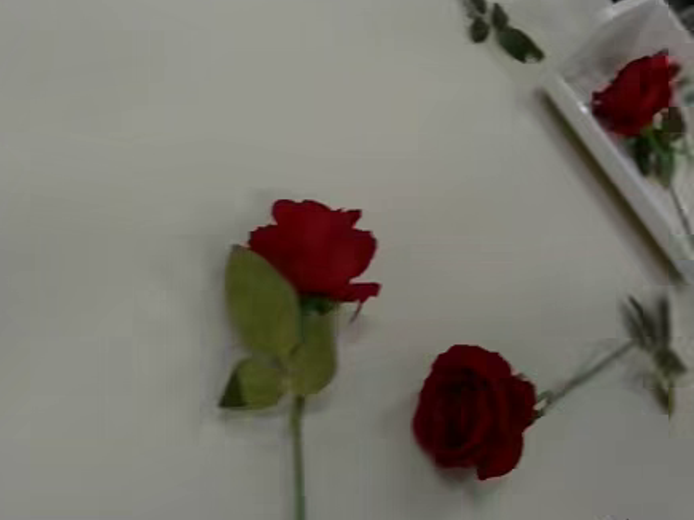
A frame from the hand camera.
Q: Considering only the thin stem located at (295, 420) and the bloom located at (634, 98), is the bloom located at (634, 98) in the foreground or the background? Format: JSON
A: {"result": "the background"}
Q: With pixel rows counted downward from the top edge, which has the smaller row number, the thin stem located at (295, 420) or the bloom located at (634, 98)? Format: JSON
A: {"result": "the bloom"}
Q: If a card slides sideways across the lens and the bloom located at (634, 98) is still visible after the rose located at (466, 405) is hidden, which side did the card come from, left or right? Format: JSON
A: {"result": "left"}
Q: If a background remover erased everything farther away than the nearer of the bloom located at (634, 98) and the thin stem located at (295, 420), would the bloom located at (634, 98) be erased? Format: JSON
A: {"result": "yes"}
Q: Imagine a barrier running down the right edge of the frame. Which would be nearer to it sideways, the rose located at (466, 405) or the thin stem located at (295, 420)? Format: JSON
A: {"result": "the rose"}
Q: If I put my fingers on the left side of the bloom located at (634, 98), from the camera's view, are they between the bloom located at (634, 98) and the thin stem located at (295, 420)? Format: JSON
A: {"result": "yes"}
